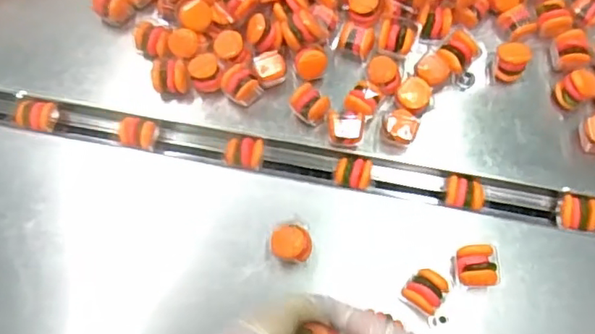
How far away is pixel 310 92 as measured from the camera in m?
0.513

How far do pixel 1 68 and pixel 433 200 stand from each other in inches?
17.21

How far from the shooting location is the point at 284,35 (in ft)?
1.736

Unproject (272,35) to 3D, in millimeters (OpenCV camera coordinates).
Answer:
(-23, -124, 538)

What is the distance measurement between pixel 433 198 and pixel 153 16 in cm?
32.9

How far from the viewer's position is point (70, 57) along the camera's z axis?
1.823 ft

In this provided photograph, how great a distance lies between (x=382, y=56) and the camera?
1.709ft

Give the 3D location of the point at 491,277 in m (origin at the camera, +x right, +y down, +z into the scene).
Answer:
(0.157, 0.089, 0.465)

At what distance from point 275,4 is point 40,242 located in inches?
11.88

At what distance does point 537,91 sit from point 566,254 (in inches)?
6.57

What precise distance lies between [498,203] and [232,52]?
289mm

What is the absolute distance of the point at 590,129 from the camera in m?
0.519

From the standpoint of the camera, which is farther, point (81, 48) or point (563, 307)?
point (81, 48)

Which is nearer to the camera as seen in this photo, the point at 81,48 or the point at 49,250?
the point at 49,250

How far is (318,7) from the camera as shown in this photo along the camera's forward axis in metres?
0.548

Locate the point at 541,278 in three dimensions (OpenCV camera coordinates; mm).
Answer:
(208, 95, 489)

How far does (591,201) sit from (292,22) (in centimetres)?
30.8

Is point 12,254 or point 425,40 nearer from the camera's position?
point 12,254

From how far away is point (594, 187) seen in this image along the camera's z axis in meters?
0.529

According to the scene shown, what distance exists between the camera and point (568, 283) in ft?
1.586

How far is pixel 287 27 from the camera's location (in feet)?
1.713
